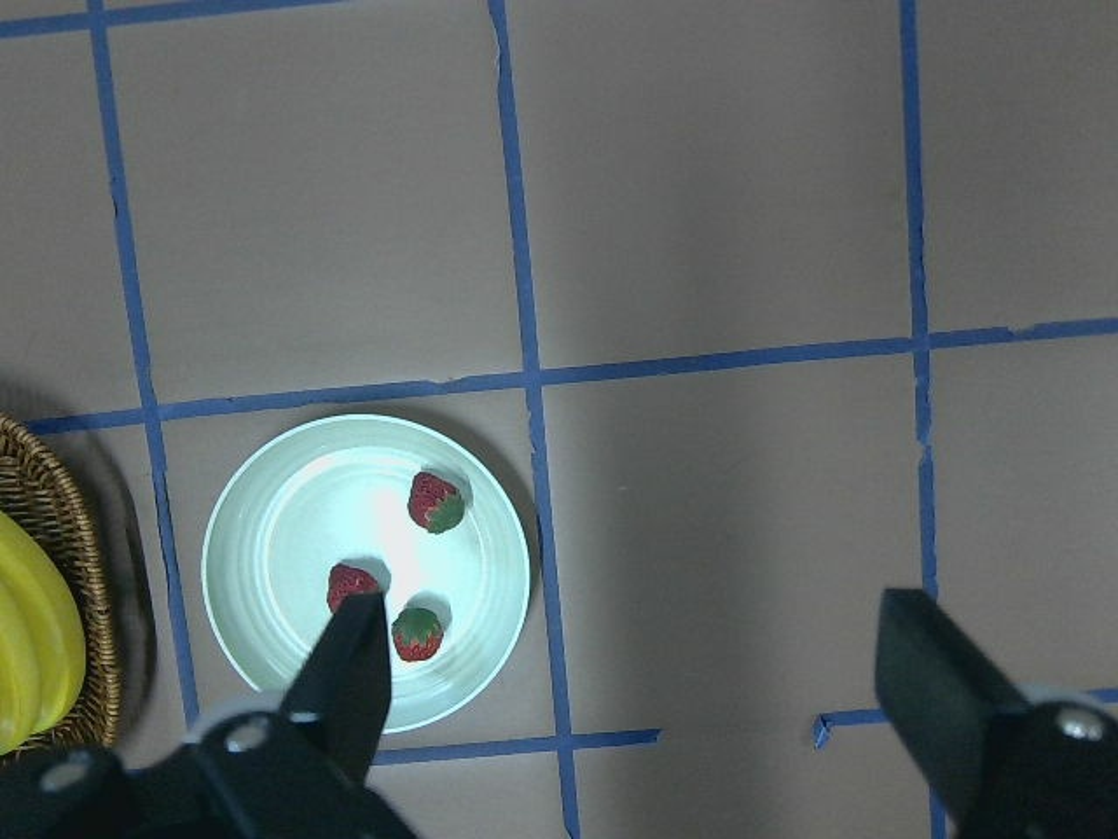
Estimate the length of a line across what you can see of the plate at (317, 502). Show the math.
Real span ≈ 19.8 cm
Opposite edges: (212, 516), (523, 617)
Span in the image = √((523 - 212)² + (617 - 516)²) = 327 px
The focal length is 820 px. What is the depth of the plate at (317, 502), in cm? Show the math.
Depth = focal length · real span / span in the image = 820 · 19.8 / 327 = 49.7 cm
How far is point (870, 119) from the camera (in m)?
0.484
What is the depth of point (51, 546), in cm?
49.8
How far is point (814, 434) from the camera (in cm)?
50.3
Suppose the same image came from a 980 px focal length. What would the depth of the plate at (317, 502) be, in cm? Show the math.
Depth = focal length · real span / span in the image = 980 · 19.8 / 327 = 59.3 cm
